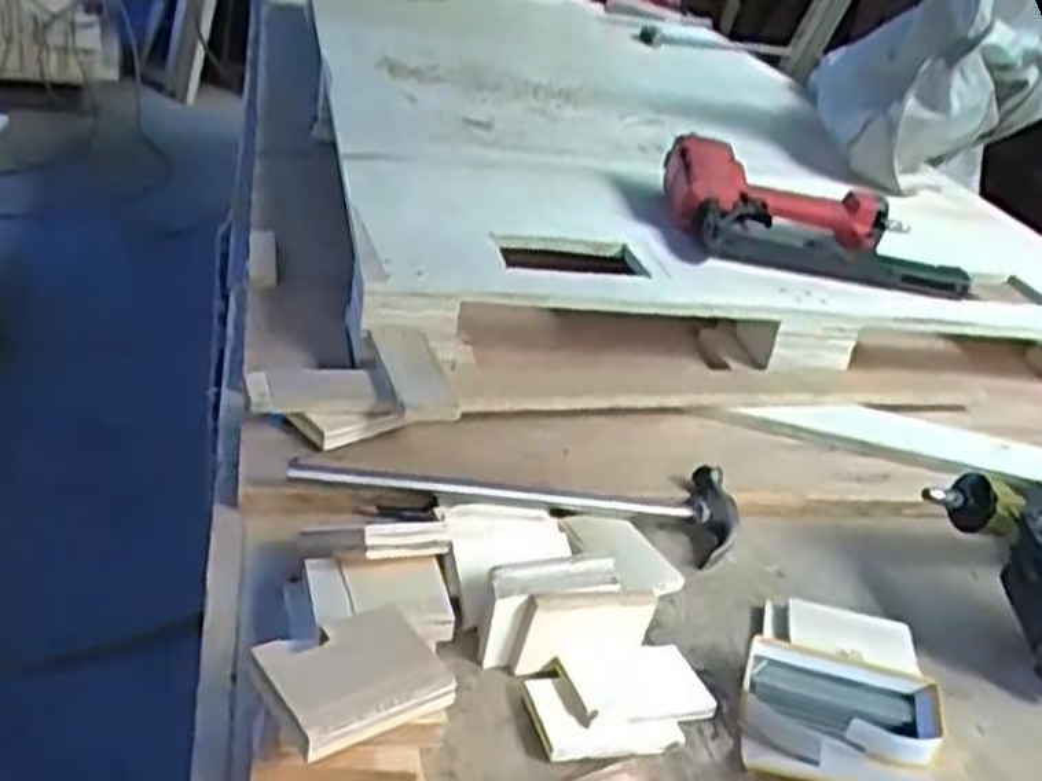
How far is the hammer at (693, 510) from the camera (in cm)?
84.8
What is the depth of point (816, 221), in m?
1.19
